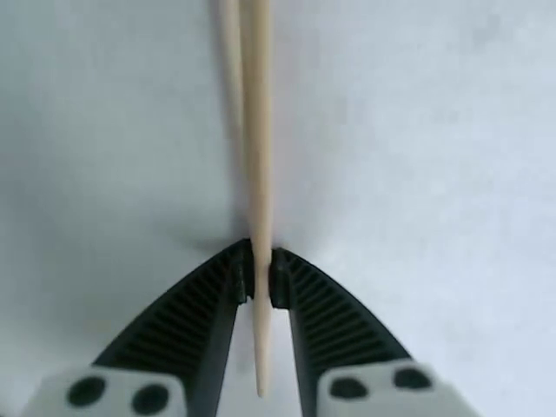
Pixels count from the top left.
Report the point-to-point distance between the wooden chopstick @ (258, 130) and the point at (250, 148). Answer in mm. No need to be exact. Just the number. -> 7
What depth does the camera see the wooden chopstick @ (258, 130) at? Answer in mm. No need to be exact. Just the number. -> 122
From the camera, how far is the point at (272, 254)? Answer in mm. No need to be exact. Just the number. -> 141
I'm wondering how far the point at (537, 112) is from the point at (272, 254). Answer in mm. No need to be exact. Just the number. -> 96
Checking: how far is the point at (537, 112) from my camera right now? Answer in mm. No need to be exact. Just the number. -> 119
